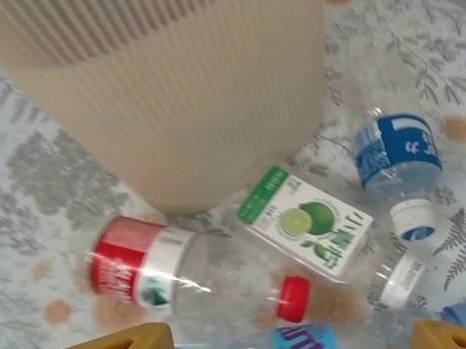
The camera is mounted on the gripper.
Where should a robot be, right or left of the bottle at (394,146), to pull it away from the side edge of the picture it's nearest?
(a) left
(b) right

(a)

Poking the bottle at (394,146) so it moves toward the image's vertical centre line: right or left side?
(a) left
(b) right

(b)

